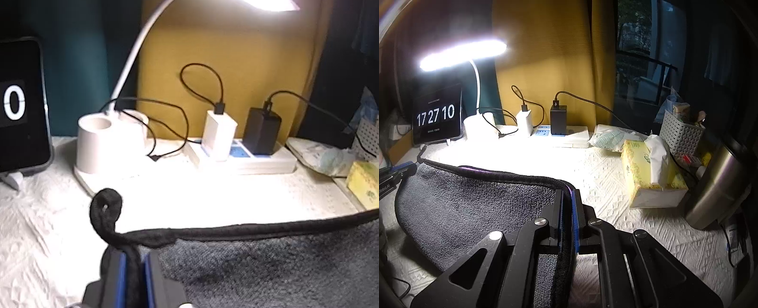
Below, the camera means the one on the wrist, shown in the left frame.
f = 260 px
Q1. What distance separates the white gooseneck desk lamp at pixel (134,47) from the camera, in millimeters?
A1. It's 289 mm away.

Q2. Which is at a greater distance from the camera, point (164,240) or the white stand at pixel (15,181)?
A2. The white stand at pixel (15,181) is deeper.

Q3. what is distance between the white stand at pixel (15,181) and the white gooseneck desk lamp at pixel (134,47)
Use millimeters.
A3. My estimate is 217 mm.

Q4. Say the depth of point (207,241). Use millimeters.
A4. About 139 mm.

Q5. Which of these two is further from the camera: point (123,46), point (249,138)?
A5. That would be point (249,138).

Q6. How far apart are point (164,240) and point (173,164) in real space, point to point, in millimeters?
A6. I'd say 259 mm.

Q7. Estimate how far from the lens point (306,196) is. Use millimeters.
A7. About 393 mm from the camera.

